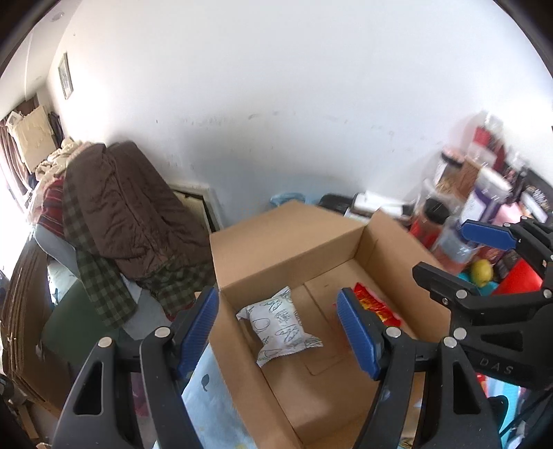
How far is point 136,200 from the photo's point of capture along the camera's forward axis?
0.561 m

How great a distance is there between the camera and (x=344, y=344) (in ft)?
0.868

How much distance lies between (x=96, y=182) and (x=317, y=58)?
0.642m

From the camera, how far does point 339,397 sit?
8.33 inches

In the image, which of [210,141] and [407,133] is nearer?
[407,133]

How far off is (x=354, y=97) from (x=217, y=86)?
1.168ft

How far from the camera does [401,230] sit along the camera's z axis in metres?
0.250

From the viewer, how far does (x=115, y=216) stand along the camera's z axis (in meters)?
0.483

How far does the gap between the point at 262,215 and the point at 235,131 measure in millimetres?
270

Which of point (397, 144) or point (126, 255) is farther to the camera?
point (126, 255)

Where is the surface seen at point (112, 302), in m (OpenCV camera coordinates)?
(-0.475, 0.200, 0.458)

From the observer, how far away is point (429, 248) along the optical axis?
1.115 ft

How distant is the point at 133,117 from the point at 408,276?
3.504ft

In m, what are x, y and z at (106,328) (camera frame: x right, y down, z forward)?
(-0.488, 0.276, 0.419)

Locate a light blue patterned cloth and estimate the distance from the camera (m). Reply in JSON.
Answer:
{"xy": [211, 408], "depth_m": 0.202}

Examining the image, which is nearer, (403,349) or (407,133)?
(403,349)

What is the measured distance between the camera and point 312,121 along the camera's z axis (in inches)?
17.27

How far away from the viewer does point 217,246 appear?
1.265 feet
